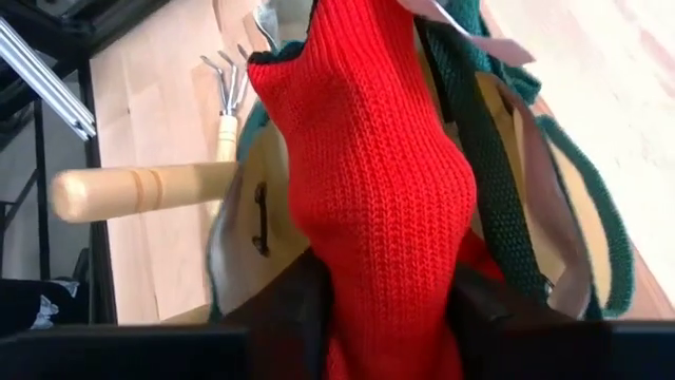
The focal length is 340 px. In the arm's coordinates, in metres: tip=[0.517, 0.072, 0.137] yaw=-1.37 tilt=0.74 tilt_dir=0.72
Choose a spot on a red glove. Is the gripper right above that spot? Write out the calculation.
Red glove: at (369, 158)
Going straight down, the gripper lands at: (378, 249)
Offset right in the picture ≈ 0.013 m (as if seen from straight overhead; perspective puts the point's pixel left of the landing spot)
Offset up in the picture ≈ 0.015 m
Picture right, in the arm's axes = (cos(yaw), sin(yaw)) = (cos(-1.37), sin(-1.37)) = (0.199, -0.980)
Picture up, in the arm's axes = (-sin(yaw), cos(yaw)) = (0.980, 0.199)
Move = offset right × picture right + offset up × picture up = 0.013 × (0.199, -0.980) + 0.015 × (0.980, 0.199) = (0.017, -0.010) m
Target = tip + move = (0.517, 0.072) + (0.017, -0.010) = (0.534, 0.062) m
Length of the move = √(0.017² + (-0.010)²) = 0.01972 m
Lined up (within 0.02 m)? 0.01972 < 0.02, so yes
